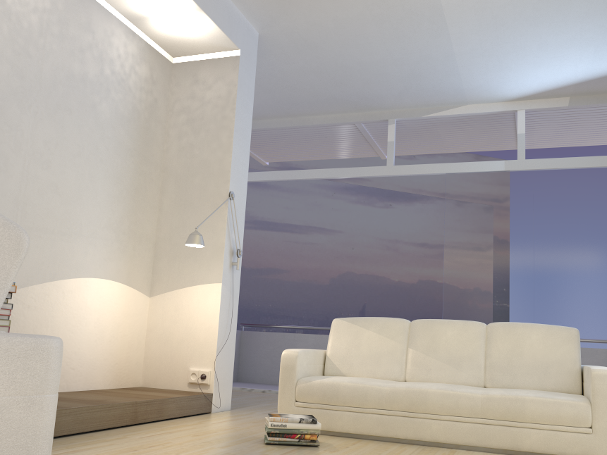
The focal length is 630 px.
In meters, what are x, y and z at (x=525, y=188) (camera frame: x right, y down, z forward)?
(2.55, -0.45, 7.18)

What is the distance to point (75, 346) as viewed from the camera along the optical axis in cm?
467

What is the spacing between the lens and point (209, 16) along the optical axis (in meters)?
5.22

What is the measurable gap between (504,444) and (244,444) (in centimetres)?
160

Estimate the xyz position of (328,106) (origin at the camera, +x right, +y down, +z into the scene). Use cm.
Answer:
(32, -152, 789)

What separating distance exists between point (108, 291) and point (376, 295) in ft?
27.8

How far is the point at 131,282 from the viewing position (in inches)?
210

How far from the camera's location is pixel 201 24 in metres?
5.35

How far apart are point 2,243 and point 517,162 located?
675 centimetres

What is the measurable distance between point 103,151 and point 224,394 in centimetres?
228

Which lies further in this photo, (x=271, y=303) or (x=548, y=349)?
(x=271, y=303)

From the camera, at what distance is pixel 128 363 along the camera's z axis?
17.3 feet

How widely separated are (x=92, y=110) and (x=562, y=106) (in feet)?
17.0

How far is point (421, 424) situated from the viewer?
13.2ft

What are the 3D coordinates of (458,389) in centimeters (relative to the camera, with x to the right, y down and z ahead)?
(101, 105, 402)

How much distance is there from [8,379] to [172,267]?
14.6 ft

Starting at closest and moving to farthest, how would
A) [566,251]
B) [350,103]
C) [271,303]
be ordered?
[566,251] < [350,103] < [271,303]

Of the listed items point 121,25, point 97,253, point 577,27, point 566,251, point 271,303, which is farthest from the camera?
point 271,303

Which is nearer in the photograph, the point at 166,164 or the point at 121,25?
the point at 121,25

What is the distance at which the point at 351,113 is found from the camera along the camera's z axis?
8.08 metres

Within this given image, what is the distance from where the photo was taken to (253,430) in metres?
4.27

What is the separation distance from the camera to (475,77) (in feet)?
22.4

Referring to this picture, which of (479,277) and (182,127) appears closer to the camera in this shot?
(182,127)
